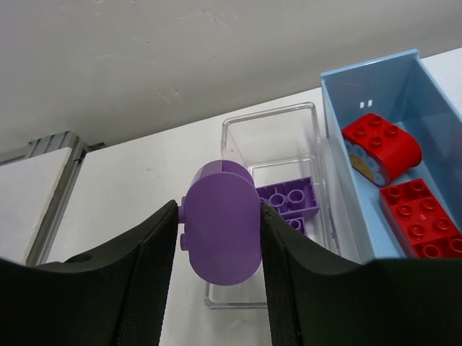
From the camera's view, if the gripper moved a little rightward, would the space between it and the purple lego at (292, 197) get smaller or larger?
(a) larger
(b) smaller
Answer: (b) smaller
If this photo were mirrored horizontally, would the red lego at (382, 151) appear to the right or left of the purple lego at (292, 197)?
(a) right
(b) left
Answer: (b) left
